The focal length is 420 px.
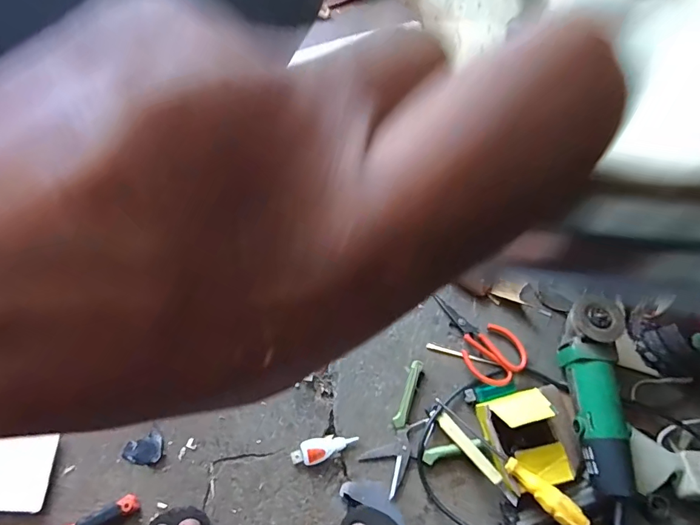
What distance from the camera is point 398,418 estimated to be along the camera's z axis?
0.605 metres

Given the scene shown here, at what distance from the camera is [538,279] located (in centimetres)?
69.0

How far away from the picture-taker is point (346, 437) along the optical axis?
60.3 cm

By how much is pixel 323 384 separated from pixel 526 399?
28.5 centimetres

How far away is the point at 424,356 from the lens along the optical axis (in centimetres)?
64.9

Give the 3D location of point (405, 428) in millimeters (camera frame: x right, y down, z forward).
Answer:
(79, 237, 601)

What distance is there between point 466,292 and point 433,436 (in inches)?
9.08

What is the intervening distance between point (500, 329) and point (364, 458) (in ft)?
0.925

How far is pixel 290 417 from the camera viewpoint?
607mm

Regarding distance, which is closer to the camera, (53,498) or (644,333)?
(53,498)

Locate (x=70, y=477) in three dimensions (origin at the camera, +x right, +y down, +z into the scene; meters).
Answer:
(-0.372, 0.286, 0.561)

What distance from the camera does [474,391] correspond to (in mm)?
621

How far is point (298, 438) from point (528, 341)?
1.251 feet

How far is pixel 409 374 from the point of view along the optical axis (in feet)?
2.061

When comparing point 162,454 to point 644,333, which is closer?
point 162,454

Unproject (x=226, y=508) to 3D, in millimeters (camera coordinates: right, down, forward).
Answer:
(-165, 329, 563)

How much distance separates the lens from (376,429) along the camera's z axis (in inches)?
23.99

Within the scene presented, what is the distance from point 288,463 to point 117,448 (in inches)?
9.21

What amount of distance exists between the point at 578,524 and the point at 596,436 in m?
0.112

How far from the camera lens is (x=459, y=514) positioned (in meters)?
0.575
